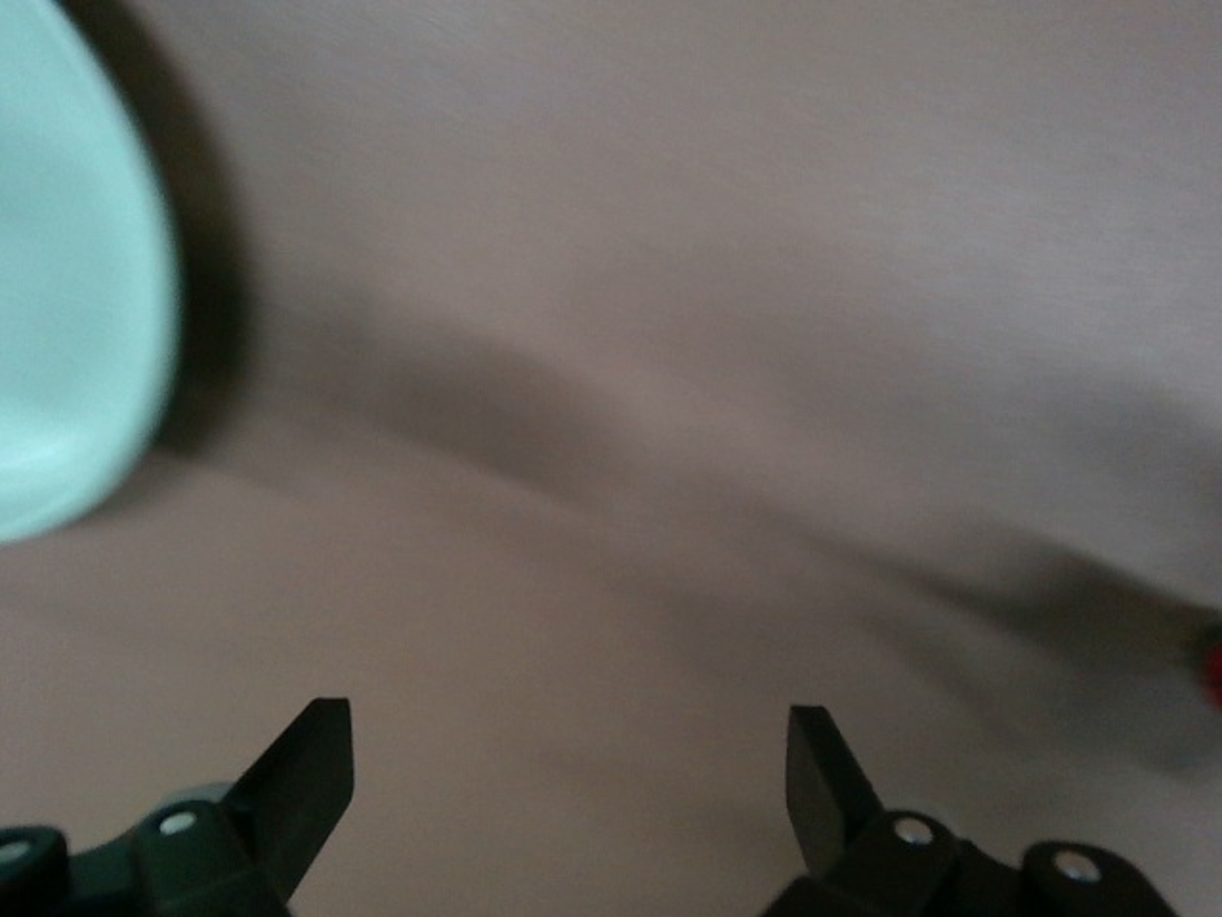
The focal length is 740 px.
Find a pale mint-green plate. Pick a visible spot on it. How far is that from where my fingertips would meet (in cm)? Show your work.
Where the fingertips would meet: pixel (570, 746), depth ~ 16.4 cm
Pale mint-green plate: pixel (86, 247), depth ~ 21.9 cm
Forward = object depth - fingertip depth = 21.9 - 16.4 = 5.5 cm
Right of the fingertips ~ -14.8 cm
Down from the fingertips ~ -12.8 cm
Total distance = sqrt(forward**2 + right**2 + down**2) = sqrt(5.5**2 + (-14.8)**2 + (-12.8)**2) = 20.3 cm
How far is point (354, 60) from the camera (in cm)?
20.2
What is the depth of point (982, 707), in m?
0.28
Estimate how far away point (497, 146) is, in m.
0.21
